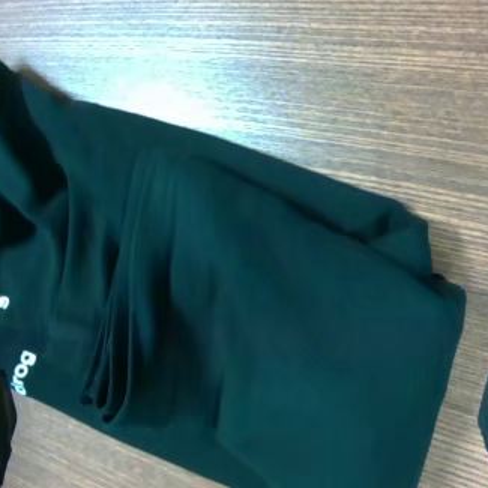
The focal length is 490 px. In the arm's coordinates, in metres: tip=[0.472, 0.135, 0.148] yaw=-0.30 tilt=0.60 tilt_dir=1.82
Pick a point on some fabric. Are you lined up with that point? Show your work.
Fabric: at (200, 295)
Spot straight below the gripper: (361, 312)
Offset right in the picture: about -0.085 m
Offset up in the picture: about 0.005 m
Picture right, in the arm's axes = (cos(yaw), sin(yaw)) = (cos(-0.30), sin(-0.30)) = (0.955, -0.296)
Picture up, in the arm's axes = (-sin(yaw), cos(yaw)) = (0.296, 0.955)
Move = offset right * picture right + offset up * picture up = -0.085 * (0.955, -0.296) + 0.005 * (0.296, 0.955) = (-0.080, 0.030) m
Goal = tip + move = (0.472, 0.135) + (-0.080, 0.030) = (0.392, 0.165) m
Length of the move = sqrt((-0.080)^2 + 0.030^2) = 0.085 m
Lined up (within 0.02 m)? 0.085 >= 0.02, so no
